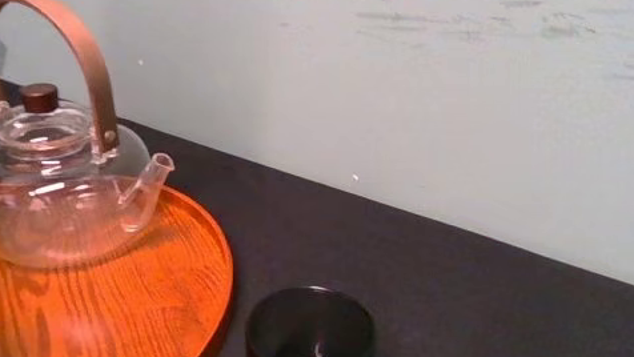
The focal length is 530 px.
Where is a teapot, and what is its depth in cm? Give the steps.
Position in the image: (60, 187)
Edges: (65, 265), (74, 14)
Size in the image = sqrt((74 - 65)^2 + (265 - 14)^2) = 251 px
Physical size ≈ 17.4 cm
Depth = focal length * physical size / size in the image = 530 * 17.4 / 251 = 36.7 cm
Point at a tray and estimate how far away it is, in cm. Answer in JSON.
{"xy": [79, 341], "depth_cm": 33.5}
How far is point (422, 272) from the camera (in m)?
0.40
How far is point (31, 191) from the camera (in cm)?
36.4
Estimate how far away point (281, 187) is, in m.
0.52
